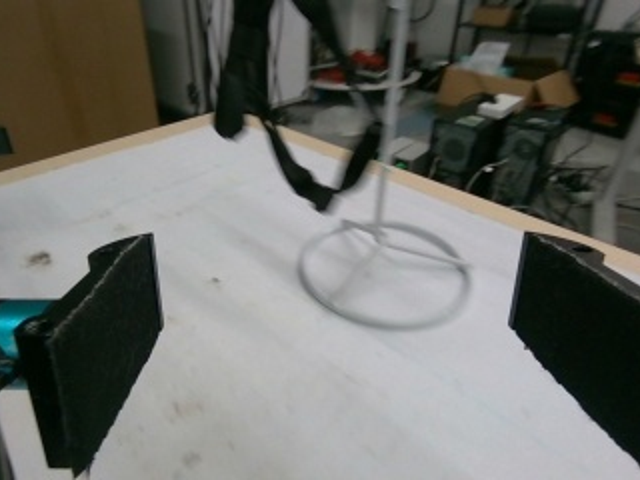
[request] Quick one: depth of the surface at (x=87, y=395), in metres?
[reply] 0.066 metres.
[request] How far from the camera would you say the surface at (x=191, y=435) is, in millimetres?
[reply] 232 millimetres.
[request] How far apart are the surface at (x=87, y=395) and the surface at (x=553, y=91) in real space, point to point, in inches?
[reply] 110.1 inches.
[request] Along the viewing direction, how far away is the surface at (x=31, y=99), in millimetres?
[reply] 1631 millimetres.
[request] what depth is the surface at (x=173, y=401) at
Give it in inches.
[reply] 9.8 inches.
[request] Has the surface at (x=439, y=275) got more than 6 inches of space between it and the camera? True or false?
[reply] True.
